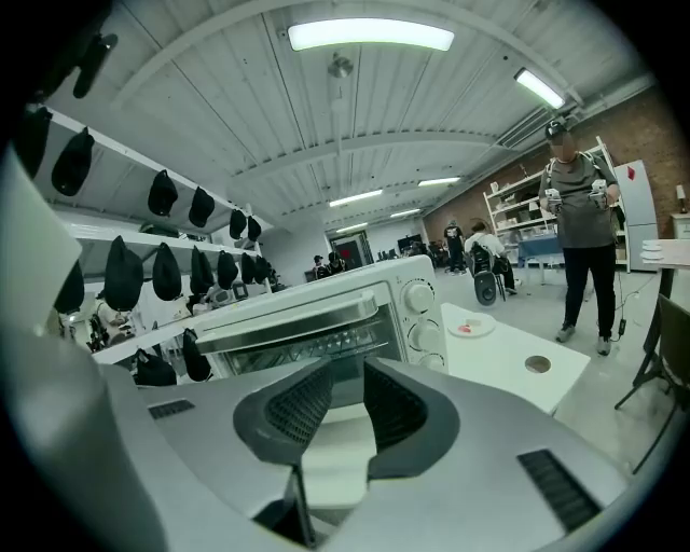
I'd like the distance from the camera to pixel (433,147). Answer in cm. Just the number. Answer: 243.5
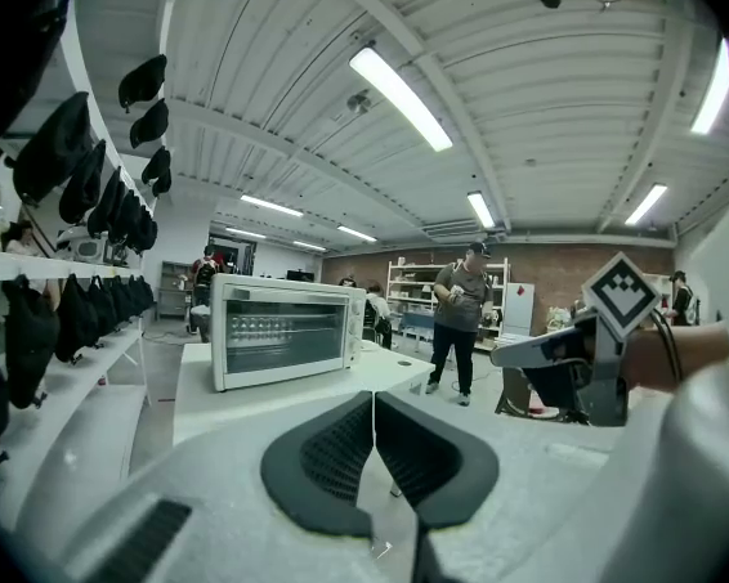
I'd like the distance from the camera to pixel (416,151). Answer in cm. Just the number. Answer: 216.5
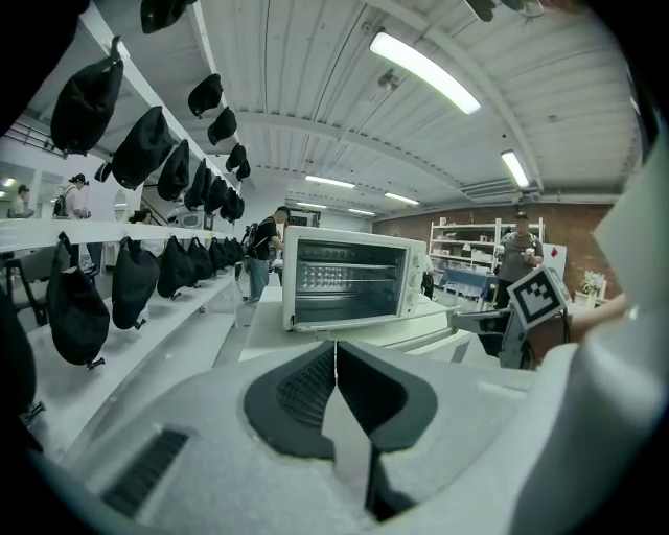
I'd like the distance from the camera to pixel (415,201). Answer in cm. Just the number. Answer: 422.9
